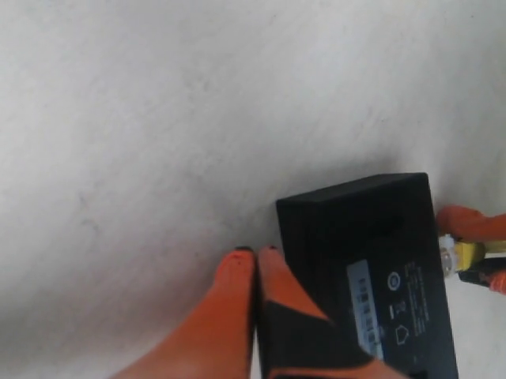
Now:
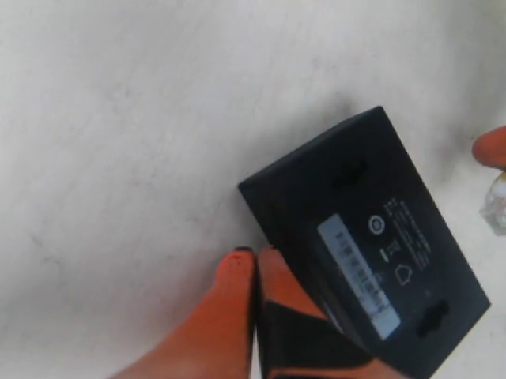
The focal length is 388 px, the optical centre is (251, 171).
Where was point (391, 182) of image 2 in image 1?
[415, 247]
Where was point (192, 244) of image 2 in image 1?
[219, 247]
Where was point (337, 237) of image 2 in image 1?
[359, 281]
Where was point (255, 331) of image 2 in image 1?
on the gripper
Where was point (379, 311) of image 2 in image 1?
hidden
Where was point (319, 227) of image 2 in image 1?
[347, 267]
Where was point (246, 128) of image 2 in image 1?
[296, 152]
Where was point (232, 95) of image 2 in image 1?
[293, 118]
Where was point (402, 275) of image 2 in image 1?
[400, 335]
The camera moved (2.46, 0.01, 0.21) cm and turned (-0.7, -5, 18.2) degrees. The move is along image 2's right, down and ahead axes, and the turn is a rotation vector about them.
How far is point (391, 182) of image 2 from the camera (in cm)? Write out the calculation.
Match in image 1: (415, 247)
Lens distortion: small
Without the rotation = (415, 247) rotated by (0.7, 5, -18.2) degrees = (472, 183)
Shift in x = 472 - 391 = 81 px
Pixels from centre = 472 - 251 = 221 px
Depth = (focal length * move right - pixels from centre * move ahead) / shift = (388 * 2.46 - 221 * 0.21) / 81 = (954.48 - 46.41) / 81 = 908.07 / 81 = 11.2 cm
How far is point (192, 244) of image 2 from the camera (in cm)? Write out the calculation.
Match in image 1: (219, 247)
Lens distortion: small
Without the rotation = (219, 247) rotated by (0.7, 5, -18.2) degrees = (277, 243)
Shift in x = 277 - 192 = 85 px
Pixels from centre = 277 - 251 = 26 px
Depth = (focal length * move right - pixels from centre * move ahead) / shift = (388 * 2.46 - 26 * 0.21) / 85 = (954.48 - 5.46) / 85 = 949.02 / 85 = 11.2 cm
